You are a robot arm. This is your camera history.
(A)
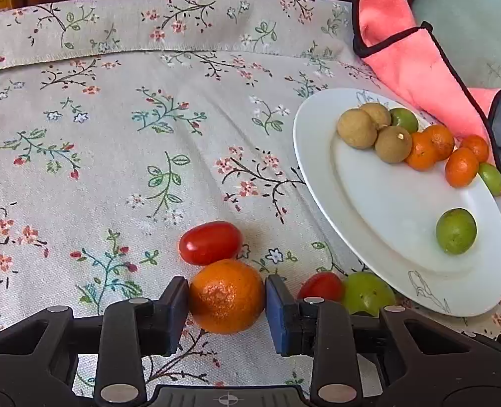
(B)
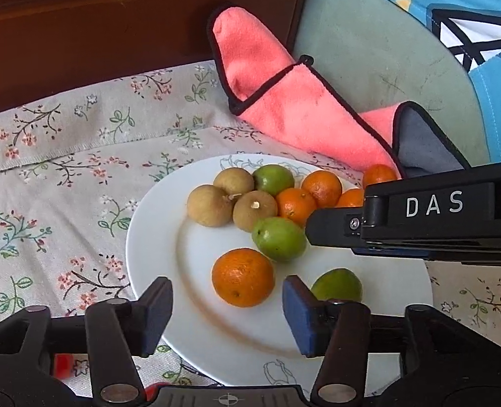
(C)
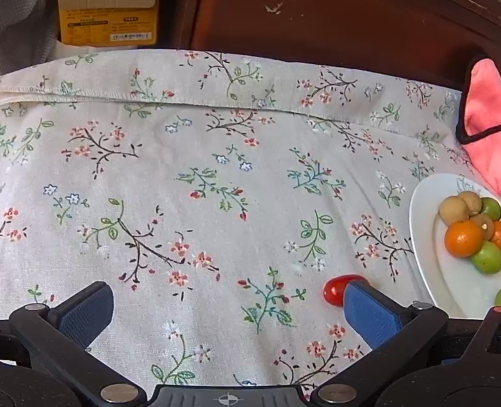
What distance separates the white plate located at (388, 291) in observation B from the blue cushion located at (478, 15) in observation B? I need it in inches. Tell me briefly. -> roughly 9.9 inches
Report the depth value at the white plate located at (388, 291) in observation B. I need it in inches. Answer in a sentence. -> It's 9.2 inches away.
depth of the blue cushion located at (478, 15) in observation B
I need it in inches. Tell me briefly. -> 10.0 inches, roughly.
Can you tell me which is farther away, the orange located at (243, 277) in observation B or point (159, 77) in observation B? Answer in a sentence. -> The more distant is point (159, 77) in observation B.
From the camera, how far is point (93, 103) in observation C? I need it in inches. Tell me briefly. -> 10.8 inches or so.
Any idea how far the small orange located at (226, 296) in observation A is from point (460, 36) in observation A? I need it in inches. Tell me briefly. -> Around 16.9 inches.
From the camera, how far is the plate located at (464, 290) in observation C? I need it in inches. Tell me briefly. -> Close to 10.2 inches.
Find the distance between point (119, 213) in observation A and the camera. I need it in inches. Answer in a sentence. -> Its depth is about 7.3 inches.
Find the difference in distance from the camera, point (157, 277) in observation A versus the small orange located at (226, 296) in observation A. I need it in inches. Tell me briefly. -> Looks like 1.4 inches.
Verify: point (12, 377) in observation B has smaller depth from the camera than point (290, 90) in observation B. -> yes
